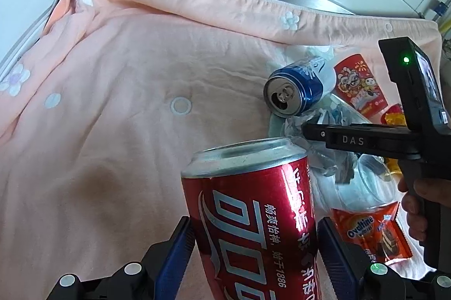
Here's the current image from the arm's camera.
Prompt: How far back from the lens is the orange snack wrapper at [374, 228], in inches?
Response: 9.1 in

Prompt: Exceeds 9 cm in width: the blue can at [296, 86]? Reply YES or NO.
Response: NO

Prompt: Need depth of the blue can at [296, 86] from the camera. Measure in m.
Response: 0.264 m

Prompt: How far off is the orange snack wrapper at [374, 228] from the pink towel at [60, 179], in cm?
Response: 31.1 cm

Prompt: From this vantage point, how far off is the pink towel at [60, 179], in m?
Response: 0.154 m

